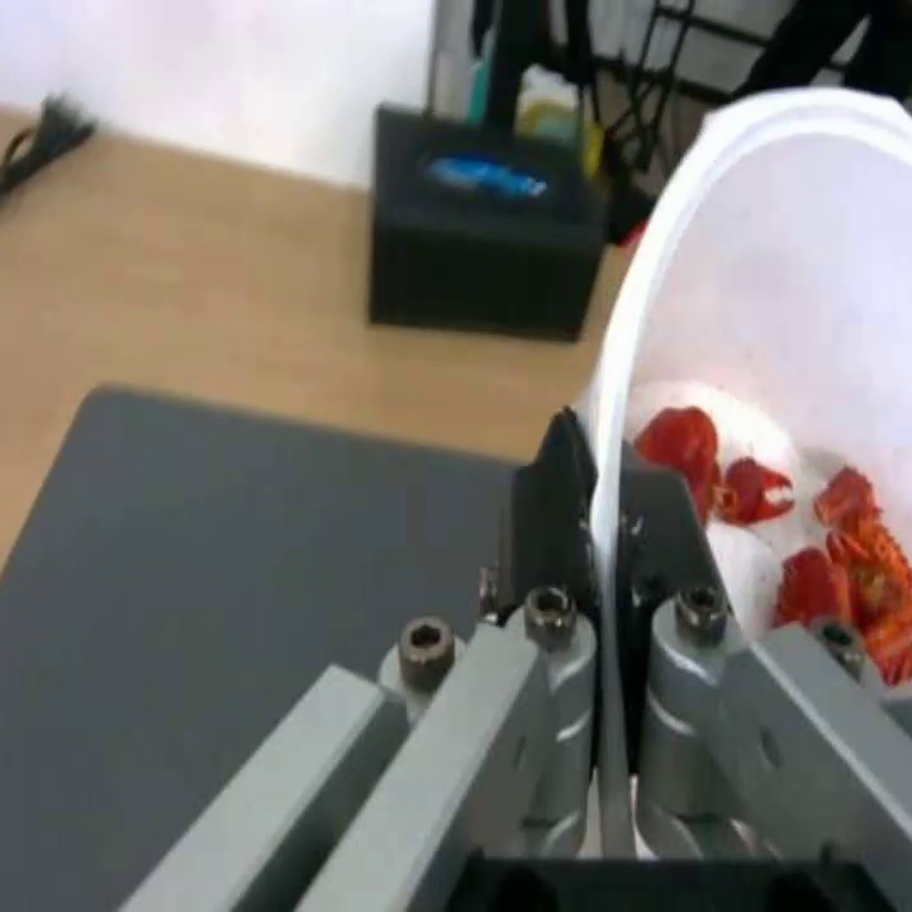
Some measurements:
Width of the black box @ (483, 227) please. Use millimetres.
201 mm or so.
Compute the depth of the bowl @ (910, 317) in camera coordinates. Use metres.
I'd estimate 0.207 m.
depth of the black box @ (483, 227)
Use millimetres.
Around 513 mm.
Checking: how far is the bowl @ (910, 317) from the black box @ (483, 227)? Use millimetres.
366 mm or so.
